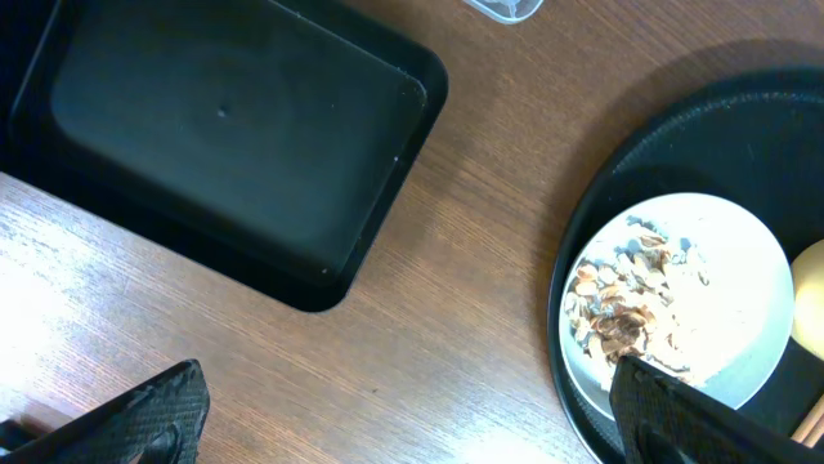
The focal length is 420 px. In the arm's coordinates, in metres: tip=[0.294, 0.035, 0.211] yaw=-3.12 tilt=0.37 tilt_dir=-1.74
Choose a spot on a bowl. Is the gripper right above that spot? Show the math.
Bowl: at (702, 221)
Spot straight below the gripper: (390, 250)
Error right in the image: about 0.242 m
Error up in the image: about 0.024 m
Image right, in the arm's axes = (cos(yaw), sin(yaw)) = (cos(-3.12), sin(-3.12)) = (-1.000, -0.022)
Image up, in the arm's axes = (-sin(yaw), cos(yaw)) = (0.022, -1.000)
Move = error right * image right + error up * image up = 0.242 * (-1.000, -0.022) + 0.024 * (0.022, -1.000) = (-0.241, -0.029) m
Target = tip + move = (0.294, 0.035) + (-0.241, -0.029) = (0.053, 0.006) m
Length of the move = sqrt((-0.241)^2 + (-0.029)^2) = 0.243 m
Lined up (within 0.02 m)? 0.243 >= 0.02, so no
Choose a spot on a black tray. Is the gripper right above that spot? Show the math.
Black tray: at (730, 146)
Spot straight below the gripper: (390, 250)
Error right in the image: about 0.267 m
Error up in the image: about 0.082 m
Image right, in the arm's axes = (cos(yaw), sin(yaw)) = (cos(-3.12), sin(-3.12)) = (-1.000, -0.022)
Image up, in the arm's axes = (-sin(yaw), cos(yaw)) = (0.022, -1.000)
Move = error right * image right + error up * image up = 0.267 * (-1.000, -0.022) + 0.082 * (0.022, -1.000) = (-0.265, -0.088) m
Target = tip + move = (0.294, 0.035) + (-0.265, -0.088) = (0.029, -0.053) m
Length of the move = sqrt((-0.265)^2 + (-0.088)^2) = 0.279 m
Lined up (within 0.02 m)? 0.279 >= 0.02, so no
